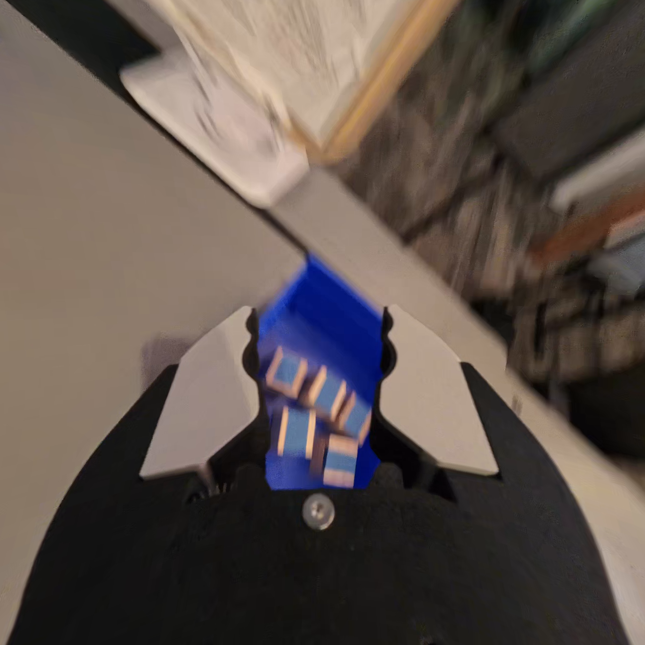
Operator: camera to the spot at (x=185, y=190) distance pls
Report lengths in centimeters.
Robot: 35.5
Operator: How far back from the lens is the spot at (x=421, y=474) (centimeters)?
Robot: 6.4
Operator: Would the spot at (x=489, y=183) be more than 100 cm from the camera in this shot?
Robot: Yes
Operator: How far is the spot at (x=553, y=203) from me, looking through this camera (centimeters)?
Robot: 328.3
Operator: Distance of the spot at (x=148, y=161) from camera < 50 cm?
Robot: Yes
